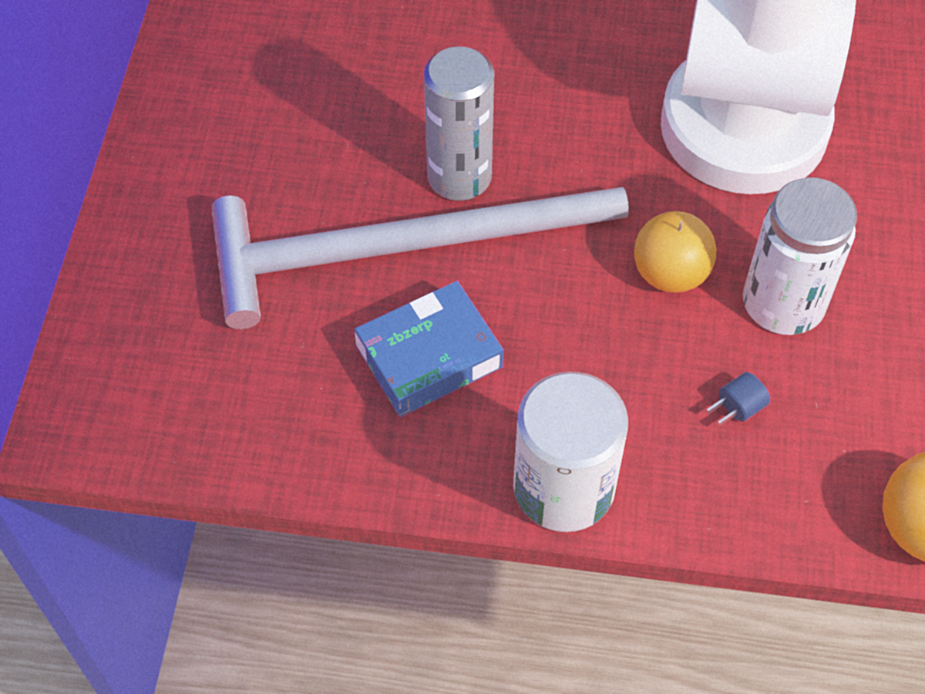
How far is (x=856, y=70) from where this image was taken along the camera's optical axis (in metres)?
1.305

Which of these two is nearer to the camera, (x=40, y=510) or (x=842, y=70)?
(x=842, y=70)

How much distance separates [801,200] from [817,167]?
0.185m

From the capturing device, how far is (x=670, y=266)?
1.144 metres

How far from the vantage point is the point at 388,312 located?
117.8 cm

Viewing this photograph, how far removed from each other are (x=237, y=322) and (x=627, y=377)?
30.3cm

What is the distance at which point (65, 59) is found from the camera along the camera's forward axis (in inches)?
45.47

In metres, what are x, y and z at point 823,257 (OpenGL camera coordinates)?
(0.259, 0.064, -1.075)

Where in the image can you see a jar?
[799,255]

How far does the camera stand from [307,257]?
1.182 metres

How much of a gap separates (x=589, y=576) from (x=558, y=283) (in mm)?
625

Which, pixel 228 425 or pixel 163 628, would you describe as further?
pixel 163 628

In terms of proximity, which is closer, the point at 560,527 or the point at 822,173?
the point at 560,527

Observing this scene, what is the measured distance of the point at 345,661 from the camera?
5.499ft

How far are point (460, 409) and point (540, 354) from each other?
7.9 cm

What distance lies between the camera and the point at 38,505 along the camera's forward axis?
121.3 centimetres

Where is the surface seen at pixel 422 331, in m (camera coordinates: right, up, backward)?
(-0.030, 0.011, -1.137)

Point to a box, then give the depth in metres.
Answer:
[428,348], 1.129 metres

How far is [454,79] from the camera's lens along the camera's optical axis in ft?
3.694
